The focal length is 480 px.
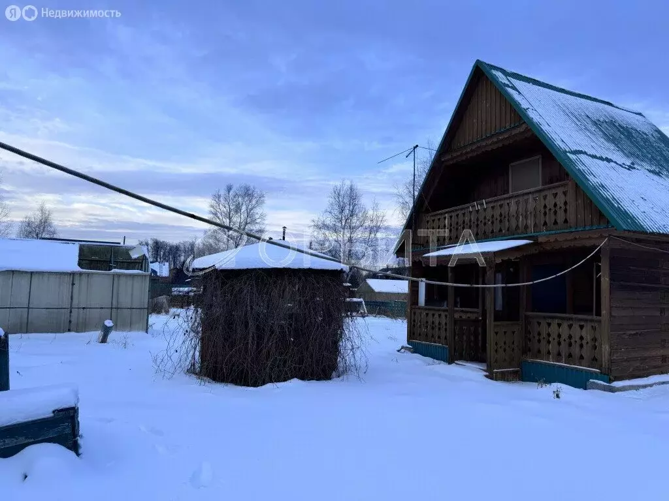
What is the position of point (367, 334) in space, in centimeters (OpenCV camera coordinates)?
(134, 344, 1939)

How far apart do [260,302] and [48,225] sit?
2800 inches

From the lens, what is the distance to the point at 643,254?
33.1 ft

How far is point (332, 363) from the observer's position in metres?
9.79

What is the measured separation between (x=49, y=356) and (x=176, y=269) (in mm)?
46988

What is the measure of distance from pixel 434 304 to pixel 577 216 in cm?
649

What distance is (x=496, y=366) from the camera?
35.4 ft

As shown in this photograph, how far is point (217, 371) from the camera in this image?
940cm

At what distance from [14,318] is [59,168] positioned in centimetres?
1757

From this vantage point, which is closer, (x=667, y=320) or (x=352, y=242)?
(x=667, y=320)

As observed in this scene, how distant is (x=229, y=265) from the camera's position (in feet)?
30.7

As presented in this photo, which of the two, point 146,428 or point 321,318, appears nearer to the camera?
point 146,428

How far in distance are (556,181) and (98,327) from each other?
672 inches

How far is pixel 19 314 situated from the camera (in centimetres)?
1741

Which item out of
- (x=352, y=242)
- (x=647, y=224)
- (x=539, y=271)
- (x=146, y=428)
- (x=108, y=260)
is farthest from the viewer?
(x=352, y=242)

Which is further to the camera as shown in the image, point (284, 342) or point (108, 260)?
point (108, 260)

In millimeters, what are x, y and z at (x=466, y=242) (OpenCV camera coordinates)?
(3515, -217, 12656)

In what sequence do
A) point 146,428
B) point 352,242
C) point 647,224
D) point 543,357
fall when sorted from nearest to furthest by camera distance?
point 146,428, point 647,224, point 543,357, point 352,242

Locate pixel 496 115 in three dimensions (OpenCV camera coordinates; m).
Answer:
(4.16, -3.46, 12.22)

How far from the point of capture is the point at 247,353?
9.09 metres

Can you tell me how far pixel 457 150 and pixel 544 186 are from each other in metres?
3.30

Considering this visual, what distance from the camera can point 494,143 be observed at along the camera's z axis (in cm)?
1193

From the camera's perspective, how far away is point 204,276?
9.83 metres
